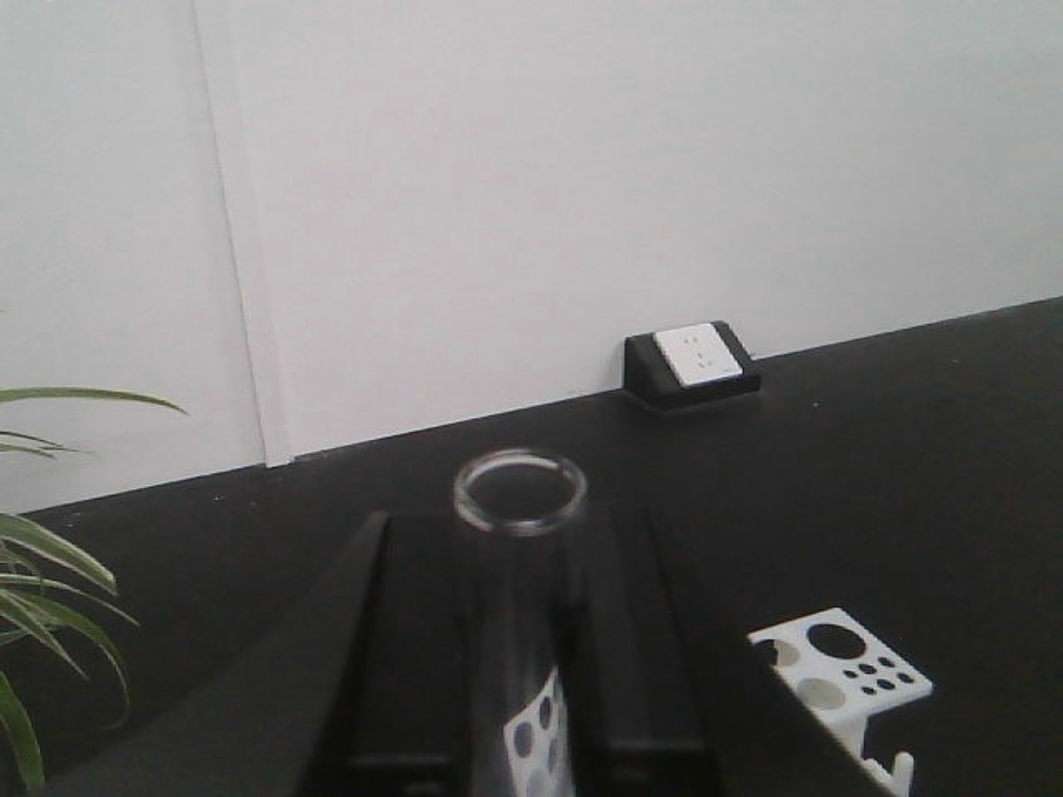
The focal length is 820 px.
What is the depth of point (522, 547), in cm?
9.2
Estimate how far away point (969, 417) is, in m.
0.941
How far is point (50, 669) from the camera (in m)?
0.600
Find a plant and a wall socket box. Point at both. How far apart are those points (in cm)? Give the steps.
Plant: at (35, 613), depth ≈ 38.3 cm
Wall socket box: at (695, 364), depth ≈ 101.3 cm
Gap in the image plane ≈ 45.9 cm
Depth gap = 101.3 - 38.3 = 63.0 cm
Distance = sqrt(gap in the image plane^2 + depth gap^2) = sqrt(45.9^2 + 63.0^2) = 77.9 cm
